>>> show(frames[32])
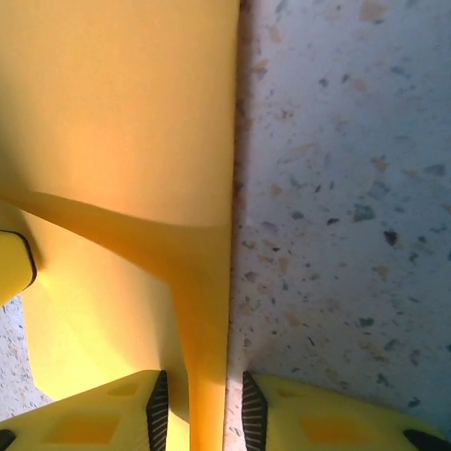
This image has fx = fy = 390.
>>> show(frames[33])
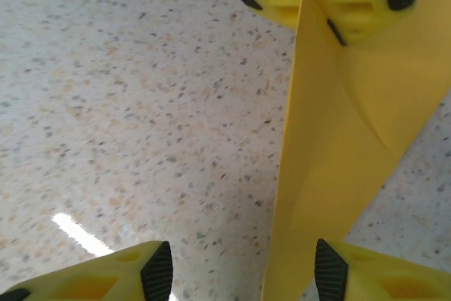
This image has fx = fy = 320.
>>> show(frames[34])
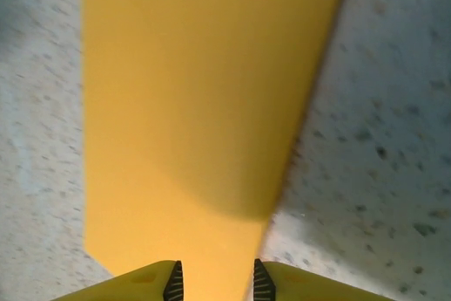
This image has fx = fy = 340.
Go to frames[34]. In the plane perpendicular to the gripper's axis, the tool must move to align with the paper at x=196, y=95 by 0.7 cm left and 4.0 cm up.
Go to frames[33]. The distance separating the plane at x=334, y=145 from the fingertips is 6.7 cm.
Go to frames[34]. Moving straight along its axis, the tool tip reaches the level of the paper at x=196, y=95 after 3.8 cm.
